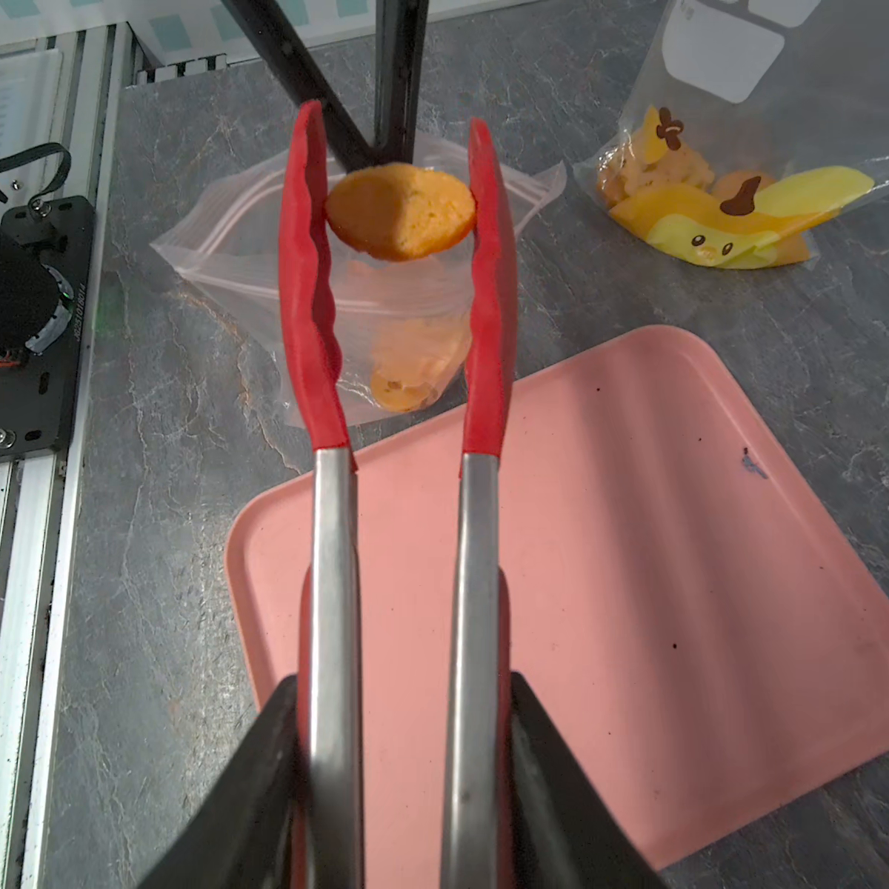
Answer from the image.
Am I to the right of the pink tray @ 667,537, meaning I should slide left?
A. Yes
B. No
B.
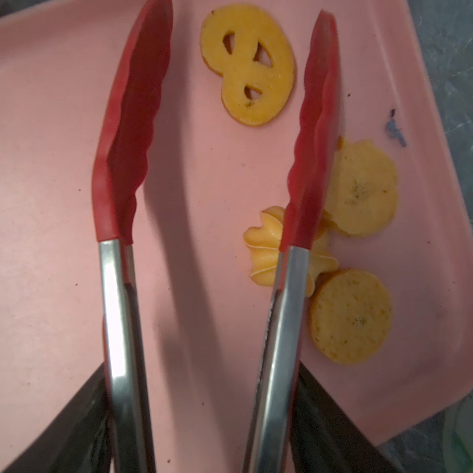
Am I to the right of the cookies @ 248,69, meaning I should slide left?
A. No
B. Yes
A.
